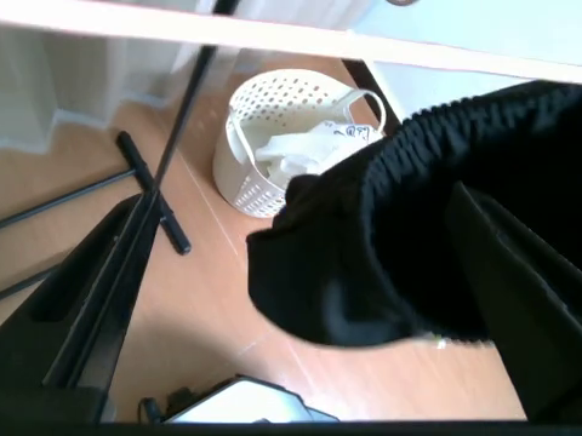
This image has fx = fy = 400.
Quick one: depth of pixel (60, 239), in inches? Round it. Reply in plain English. From the lens, pixel (60, 239) is about 40in away.
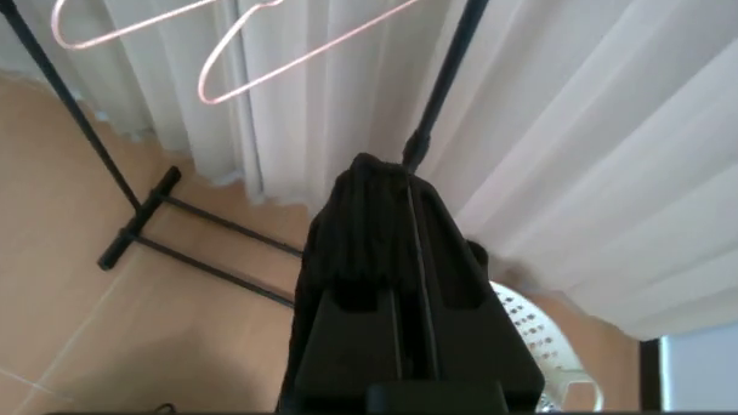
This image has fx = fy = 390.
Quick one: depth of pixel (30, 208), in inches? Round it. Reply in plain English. From the lens, pixel (30, 208) is about 50in away.
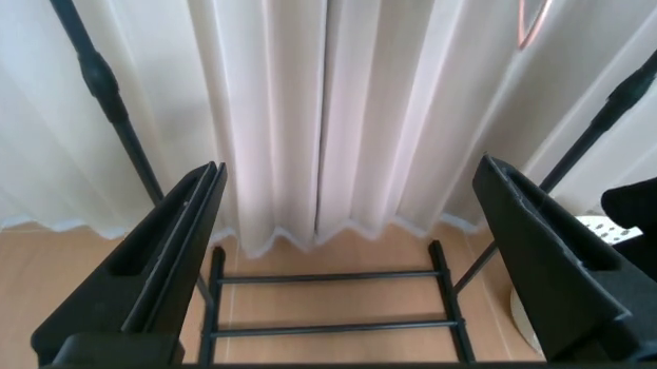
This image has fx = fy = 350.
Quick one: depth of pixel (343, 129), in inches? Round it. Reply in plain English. From the lens, pixel (343, 129) is about 33in away.
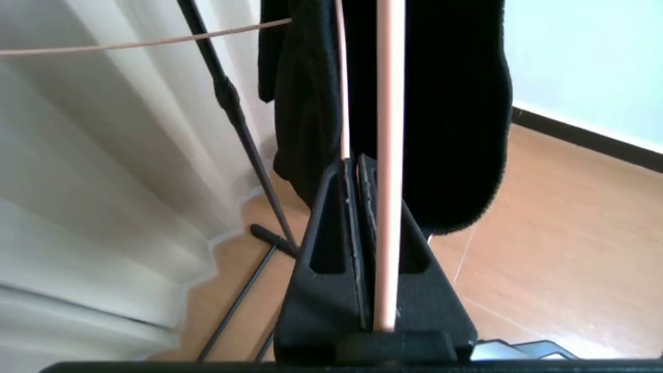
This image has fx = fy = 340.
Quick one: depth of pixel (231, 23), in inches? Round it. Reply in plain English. From the lens, pixel (231, 23) is about 34in away.
